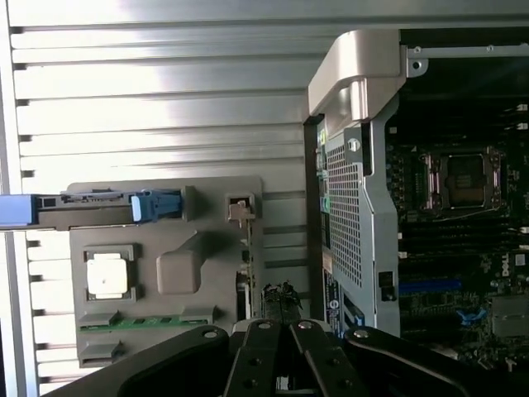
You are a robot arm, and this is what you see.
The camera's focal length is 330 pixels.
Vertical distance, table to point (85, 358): 3.2 cm
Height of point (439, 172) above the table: 2.0 cm
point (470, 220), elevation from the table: 1.7 cm
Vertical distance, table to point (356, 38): 16.7 cm
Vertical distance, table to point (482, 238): 1.6 cm
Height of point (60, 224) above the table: 15.6 cm
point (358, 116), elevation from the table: 15.8 cm
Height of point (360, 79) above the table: 16.2 cm
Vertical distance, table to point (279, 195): 0.0 cm
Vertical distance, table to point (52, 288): 0.0 cm
